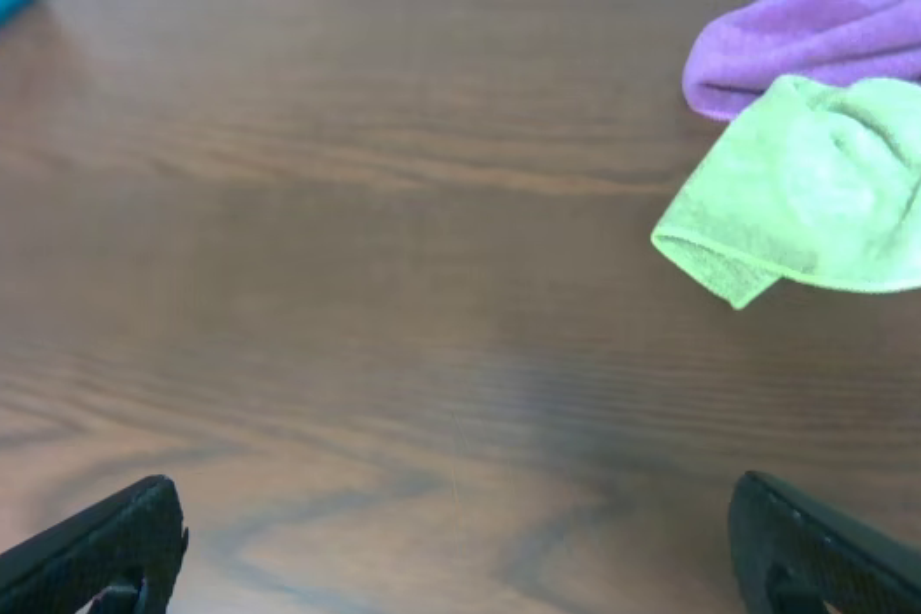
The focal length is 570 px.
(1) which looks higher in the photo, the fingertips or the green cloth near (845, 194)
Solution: The green cloth near (845, 194).
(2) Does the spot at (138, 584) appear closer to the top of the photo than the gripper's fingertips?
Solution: No.
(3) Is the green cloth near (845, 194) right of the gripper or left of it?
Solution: Right.
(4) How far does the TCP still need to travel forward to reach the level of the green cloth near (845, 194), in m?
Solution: 0.23 meters.
